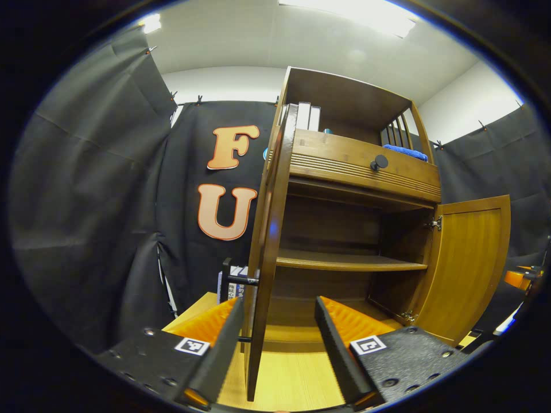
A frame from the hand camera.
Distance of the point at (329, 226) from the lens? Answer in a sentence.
The point at (329, 226) is at a depth of 0.578 m.
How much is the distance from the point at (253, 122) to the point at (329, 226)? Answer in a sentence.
A string stretched from the point at (253, 122) to the point at (329, 226) would measure 0.640 m.
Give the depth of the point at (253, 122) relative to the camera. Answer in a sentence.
In this image, the depth of the point at (253, 122) is roughly 0.794 m.
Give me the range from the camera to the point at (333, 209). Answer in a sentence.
From the lens, the point at (333, 209) is about 0.576 m away.
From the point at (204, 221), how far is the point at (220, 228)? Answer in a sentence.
The vector from the point at (204, 221) to the point at (220, 228) has a length of 0.086 m.
